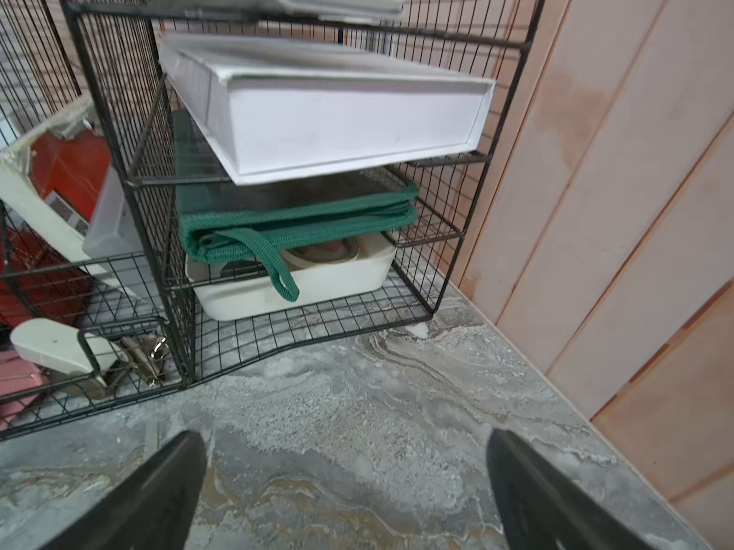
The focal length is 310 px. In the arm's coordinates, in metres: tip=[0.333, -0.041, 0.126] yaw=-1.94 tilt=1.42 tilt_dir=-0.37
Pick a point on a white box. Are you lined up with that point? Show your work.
White box: pixel (330, 108)
Spot straight below the gripper: below the image
Error right in the image ≈ -0.014 m
Error up in the image ≈ 0.120 m
Image right, in the arm's axes = (cos(yaw), sin(yaw)) = (cos(-1.94), sin(-1.94)) = (-0.361, -0.933)
Image up, in the arm's axes = (-sin(yaw), cos(yaw)) = (0.933, -0.361)
Move = error right × image right + error up × image up = -0.014 × (-0.361, -0.933) + 0.120 × (0.933, -0.361) = (0.117, -0.030) m
Target = tip + move = (0.333, -0.041) + (0.117, -0.030) = (0.450, -0.071) m
Length of the move = √(0.117² + (-0.030)²) = 0.121 m
Lined up (within 0.02 m)? 0.121 ≥ 0.02, so no
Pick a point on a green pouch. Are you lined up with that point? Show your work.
Green pouch: pixel (298, 218)
Spot straight below the gripper: below the image
Error right in the image ≈ -0.038 m
Error up in the image ≈ 0.146 m
Image right, in the arm's axes = (cos(yaw), sin(yaw)) = (cos(-1.94), sin(-1.94)) = (-0.361, -0.933)
Image up, in the arm's axes = (-sin(yaw), cos(yaw)) = (0.933, -0.361)
Move = error right × image right + error up × image up = -0.038 × (-0.361, -0.933) + 0.146 × (0.933, -0.361) = (0.150, -0.017) m
Target = tip + move = (0.333, -0.041) + (0.150, -0.017) = (0.483, -0.058) m
Length of the move = √(0.150² + (-0.017)²) = 0.151 m
Lined up (within 0.02 m)? 0.151 ≥ 0.02, so no
